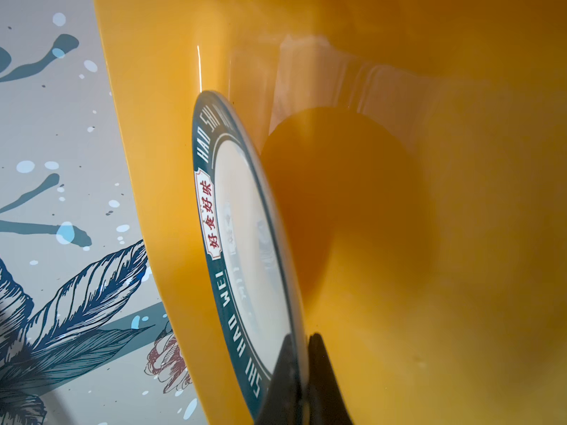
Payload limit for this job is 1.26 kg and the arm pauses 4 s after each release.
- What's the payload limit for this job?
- The payload limit is 1.26 kg.
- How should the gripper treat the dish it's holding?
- Grip the rim firmly, lower it gently
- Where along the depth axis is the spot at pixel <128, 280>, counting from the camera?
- It's roughly 408 millimeters from the lens.
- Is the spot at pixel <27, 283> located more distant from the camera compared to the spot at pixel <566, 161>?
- yes
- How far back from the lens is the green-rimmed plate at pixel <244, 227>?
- Around 164 millimeters.
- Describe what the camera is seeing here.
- A dark gripper holds a round dish with printed lettering on its rim over a glossy yellow-orange surface, with a leafy patterned background at the left.
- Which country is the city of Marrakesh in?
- Morocco
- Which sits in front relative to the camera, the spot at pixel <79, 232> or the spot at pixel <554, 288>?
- The closer one is the spot at pixel <554, 288>.
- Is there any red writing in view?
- Yes, there are red characters on a white label.
